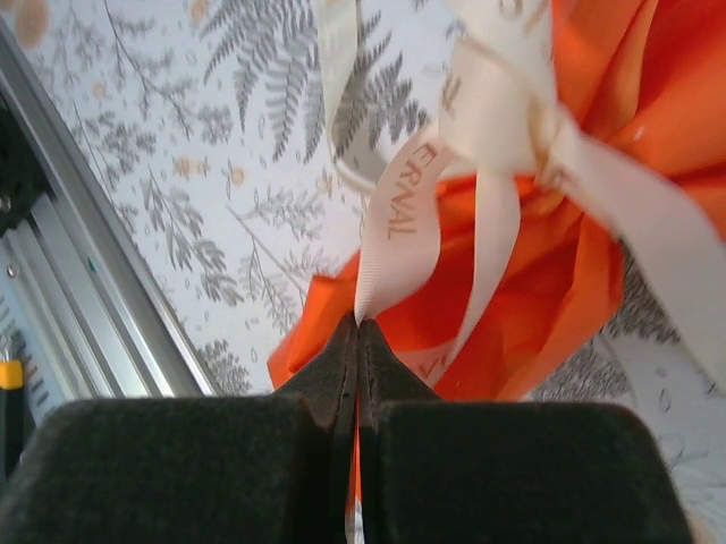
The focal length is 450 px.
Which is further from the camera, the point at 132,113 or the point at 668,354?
the point at 132,113

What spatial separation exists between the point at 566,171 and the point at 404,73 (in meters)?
0.12

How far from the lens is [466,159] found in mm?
131

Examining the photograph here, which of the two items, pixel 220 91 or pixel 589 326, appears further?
pixel 220 91

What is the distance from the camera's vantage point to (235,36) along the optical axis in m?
0.26

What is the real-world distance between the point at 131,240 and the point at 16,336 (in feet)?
0.46

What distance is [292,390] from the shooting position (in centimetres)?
8.5

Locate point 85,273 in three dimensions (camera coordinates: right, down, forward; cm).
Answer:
(-19.6, 0.2, 31.1)

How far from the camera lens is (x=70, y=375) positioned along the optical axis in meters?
0.32

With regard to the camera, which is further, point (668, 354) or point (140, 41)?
point (140, 41)

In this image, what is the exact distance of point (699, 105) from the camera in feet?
0.42

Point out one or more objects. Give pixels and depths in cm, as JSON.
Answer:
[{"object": "cream fabric ribbon", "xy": [396, 227], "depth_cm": 13.7}]

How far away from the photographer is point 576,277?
14.2 cm

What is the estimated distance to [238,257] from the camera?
0.26 m

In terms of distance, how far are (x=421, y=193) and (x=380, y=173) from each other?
0.09 metres

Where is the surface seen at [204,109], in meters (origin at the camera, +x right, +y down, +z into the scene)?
(-0.097, -0.097, 0.267)

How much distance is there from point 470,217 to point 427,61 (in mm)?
101

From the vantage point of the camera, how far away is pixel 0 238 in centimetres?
34.2
